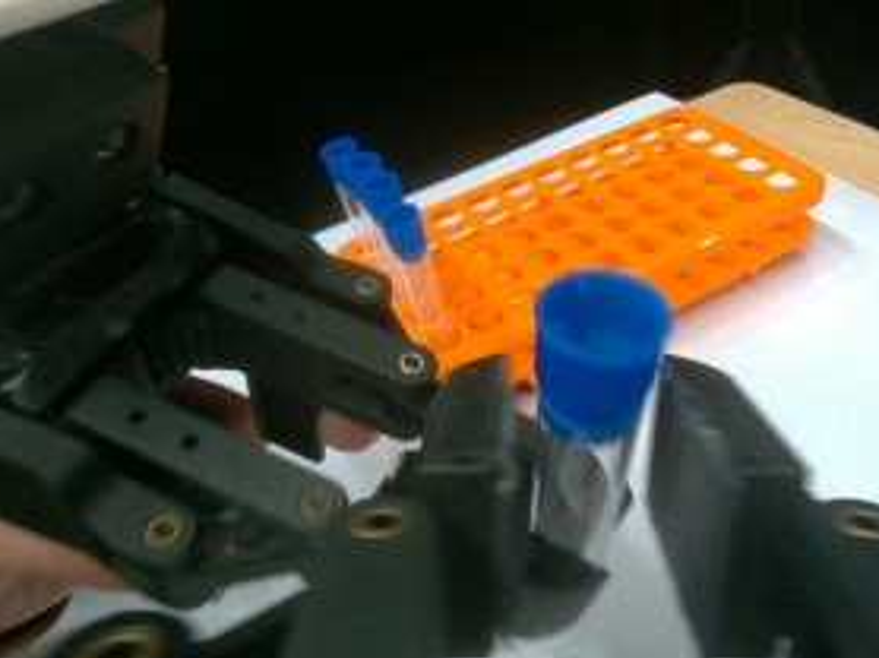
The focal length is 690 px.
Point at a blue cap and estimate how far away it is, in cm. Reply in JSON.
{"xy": [602, 397], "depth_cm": 8.9}
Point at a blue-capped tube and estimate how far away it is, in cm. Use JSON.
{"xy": [399, 219], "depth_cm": 26.2}
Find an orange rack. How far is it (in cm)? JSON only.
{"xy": [671, 200], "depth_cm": 36.0}
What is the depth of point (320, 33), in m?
0.83
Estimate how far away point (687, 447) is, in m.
0.09
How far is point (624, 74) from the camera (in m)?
1.33
